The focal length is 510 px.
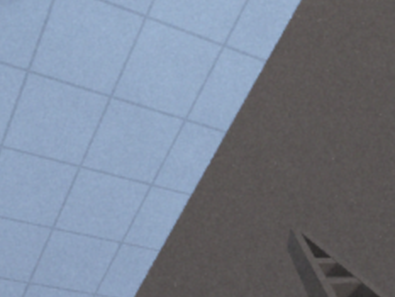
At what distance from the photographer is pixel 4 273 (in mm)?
283

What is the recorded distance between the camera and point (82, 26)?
0.225 meters

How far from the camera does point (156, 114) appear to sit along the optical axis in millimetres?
261

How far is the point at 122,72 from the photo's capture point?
0.797 ft

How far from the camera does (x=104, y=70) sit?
9.42 inches

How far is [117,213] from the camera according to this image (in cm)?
28.6

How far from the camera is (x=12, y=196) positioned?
25.9 cm

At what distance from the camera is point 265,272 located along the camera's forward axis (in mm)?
1514
